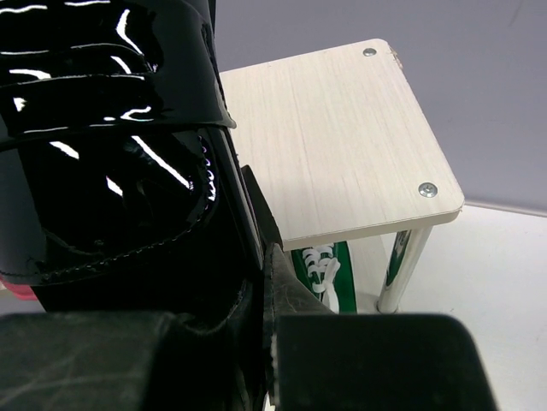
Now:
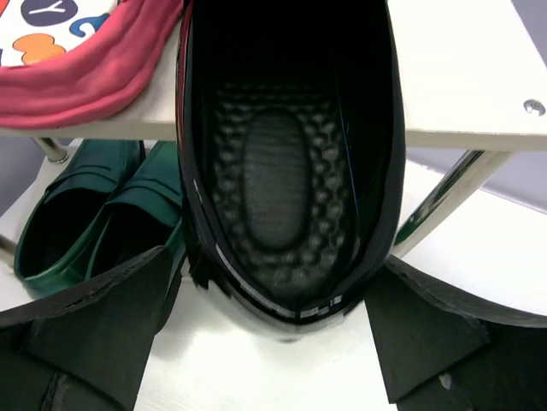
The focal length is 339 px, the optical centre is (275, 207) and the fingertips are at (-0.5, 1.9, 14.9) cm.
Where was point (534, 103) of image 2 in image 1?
[426, 185]
